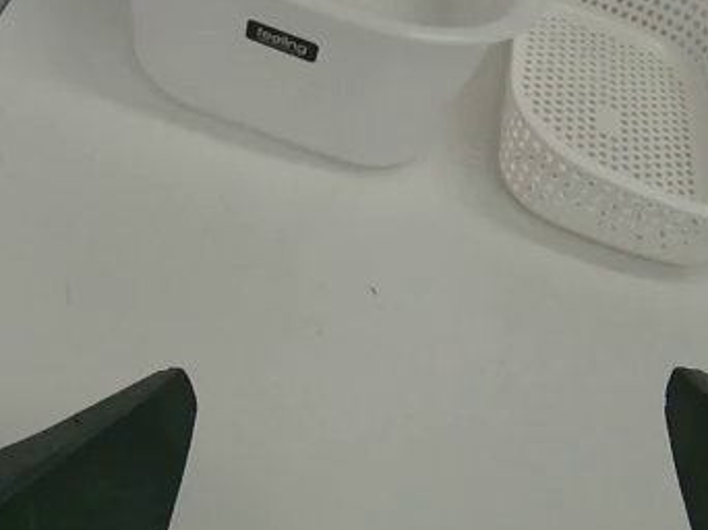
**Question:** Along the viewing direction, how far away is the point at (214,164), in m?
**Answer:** Somewhere near 0.571 m.

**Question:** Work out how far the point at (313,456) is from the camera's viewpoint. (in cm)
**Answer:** About 45.5 cm.

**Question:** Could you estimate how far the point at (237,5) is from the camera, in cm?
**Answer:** That's 49.4 cm.

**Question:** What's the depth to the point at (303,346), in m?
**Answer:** Depth: 0.498 m.

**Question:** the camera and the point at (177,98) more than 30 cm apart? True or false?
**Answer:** true

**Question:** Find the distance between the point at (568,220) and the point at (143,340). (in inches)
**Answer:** roughly 12.4 in

